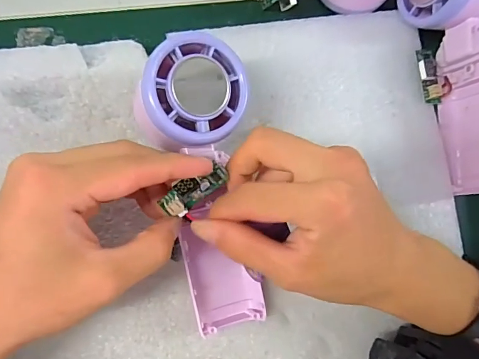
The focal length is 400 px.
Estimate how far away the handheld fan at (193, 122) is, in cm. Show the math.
Edge pixels: (183, 31), (208, 335)
True size ≈ 17.3 cm
Apparent size = √((208 - 183)² + (335 - 31)²) = 305 px
Distance = focal length × true size / apparent size = 400 × 17.3 / 305 = 22.7 cm
